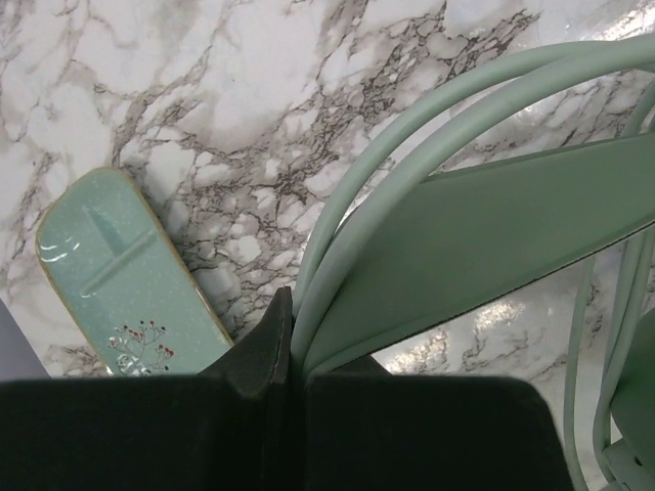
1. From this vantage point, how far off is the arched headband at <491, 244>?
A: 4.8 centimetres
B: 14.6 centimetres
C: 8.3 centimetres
C
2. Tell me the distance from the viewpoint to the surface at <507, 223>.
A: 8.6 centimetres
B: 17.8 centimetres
A
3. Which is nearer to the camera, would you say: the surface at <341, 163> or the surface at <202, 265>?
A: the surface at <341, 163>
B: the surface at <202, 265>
A
